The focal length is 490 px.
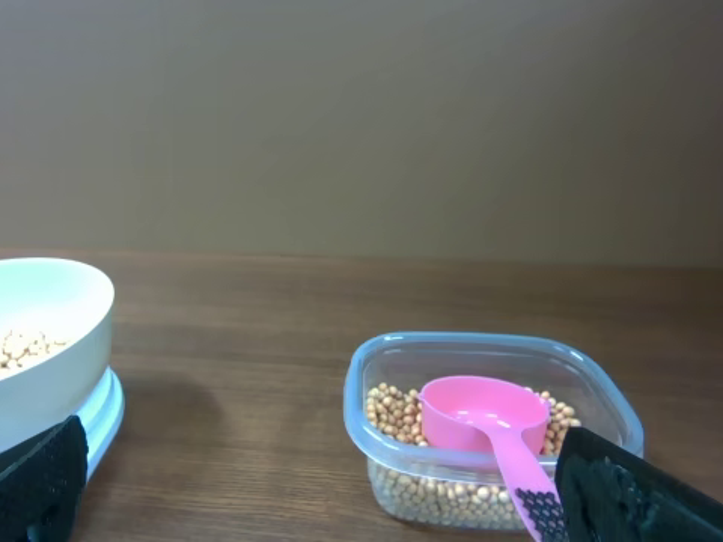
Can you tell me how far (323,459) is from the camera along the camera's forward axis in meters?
0.332

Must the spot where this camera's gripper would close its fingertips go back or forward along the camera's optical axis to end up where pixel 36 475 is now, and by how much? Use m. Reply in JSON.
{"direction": "back", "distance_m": 0.021}

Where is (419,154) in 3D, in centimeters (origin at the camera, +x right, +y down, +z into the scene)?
(6.6, -13.6, 57.8)

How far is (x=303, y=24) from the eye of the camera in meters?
0.514

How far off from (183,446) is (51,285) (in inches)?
6.39

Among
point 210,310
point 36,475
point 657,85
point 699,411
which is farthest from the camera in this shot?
point 657,85

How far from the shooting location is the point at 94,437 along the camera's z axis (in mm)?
304

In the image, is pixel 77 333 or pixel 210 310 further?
pixel 210 310

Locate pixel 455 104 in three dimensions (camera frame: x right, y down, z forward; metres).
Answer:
(0.104, -0.186, 0.553)

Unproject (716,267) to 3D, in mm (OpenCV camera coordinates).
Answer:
(445, -5, 648)

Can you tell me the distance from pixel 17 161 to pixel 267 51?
347mm

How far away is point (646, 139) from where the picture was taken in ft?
1.884

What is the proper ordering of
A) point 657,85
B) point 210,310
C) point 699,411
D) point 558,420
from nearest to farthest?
point 558,420 → point 699,411 → point 210,310 → point 657,85

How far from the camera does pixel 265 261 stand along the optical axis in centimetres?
61.9

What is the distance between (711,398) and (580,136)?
0.991 ft

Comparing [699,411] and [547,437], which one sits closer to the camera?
[547,437]

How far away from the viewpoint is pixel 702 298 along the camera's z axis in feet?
1.883

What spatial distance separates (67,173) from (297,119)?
0.301 meters

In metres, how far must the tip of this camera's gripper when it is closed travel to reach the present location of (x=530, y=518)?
0.144

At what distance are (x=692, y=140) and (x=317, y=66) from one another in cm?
43.0

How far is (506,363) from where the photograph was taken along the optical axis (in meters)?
0.344

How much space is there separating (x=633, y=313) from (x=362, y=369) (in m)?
0.360

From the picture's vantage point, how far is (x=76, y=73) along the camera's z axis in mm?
531

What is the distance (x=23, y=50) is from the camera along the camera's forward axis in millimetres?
518

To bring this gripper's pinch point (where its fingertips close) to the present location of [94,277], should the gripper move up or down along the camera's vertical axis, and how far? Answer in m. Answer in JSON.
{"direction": "up", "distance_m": 0.030}

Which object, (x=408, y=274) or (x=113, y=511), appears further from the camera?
(x=408, y=274)

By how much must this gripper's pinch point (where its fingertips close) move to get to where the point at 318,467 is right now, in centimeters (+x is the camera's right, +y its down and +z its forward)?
(-2.2, 9.7, 23.1)
